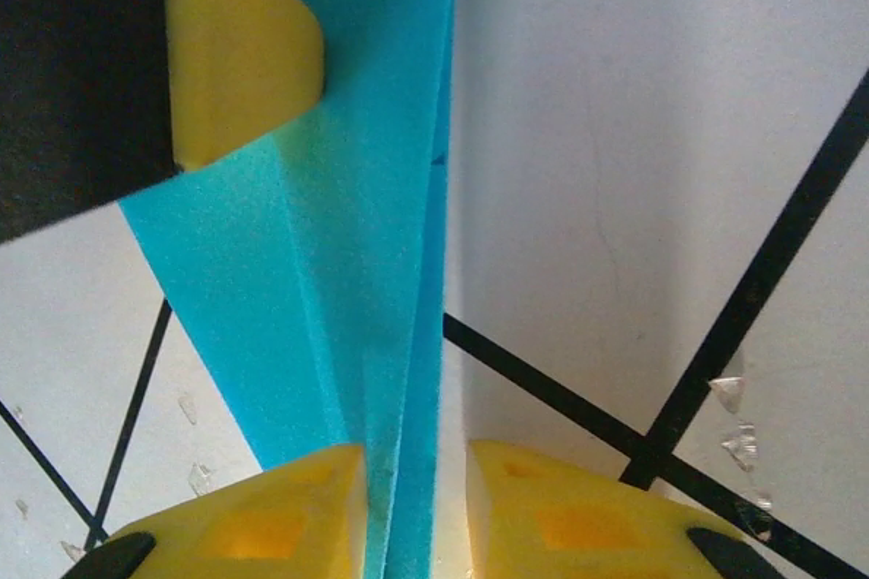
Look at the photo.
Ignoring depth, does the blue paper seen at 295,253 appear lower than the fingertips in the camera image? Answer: No.
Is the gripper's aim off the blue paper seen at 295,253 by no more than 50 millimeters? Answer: Yes.
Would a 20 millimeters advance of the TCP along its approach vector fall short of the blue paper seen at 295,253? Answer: Yes.
